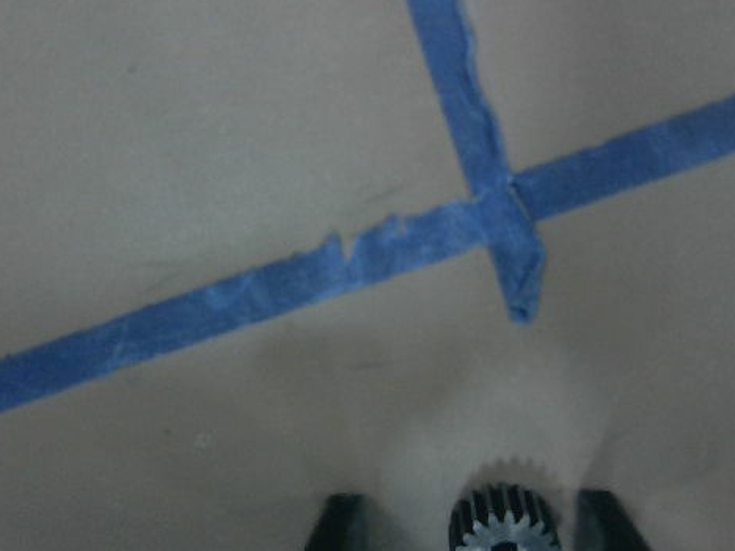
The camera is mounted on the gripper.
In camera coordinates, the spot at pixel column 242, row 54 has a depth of 0.127 meters.
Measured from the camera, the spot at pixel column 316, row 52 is 0.126 meters away.
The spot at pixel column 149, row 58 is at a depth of 0.128 meters.
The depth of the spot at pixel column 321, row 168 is 0.132 meters.
